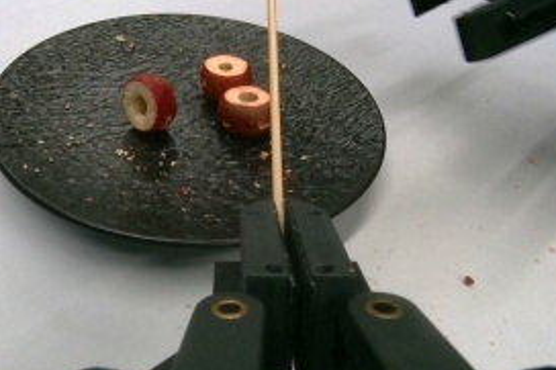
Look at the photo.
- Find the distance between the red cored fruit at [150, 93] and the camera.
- Close to 21.9 centimetres.
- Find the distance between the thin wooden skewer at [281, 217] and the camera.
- Close to 10.5 centimetres.
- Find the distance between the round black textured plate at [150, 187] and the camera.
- Close to 20.6 centimetres.
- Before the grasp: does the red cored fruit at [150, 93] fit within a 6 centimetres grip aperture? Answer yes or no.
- yes
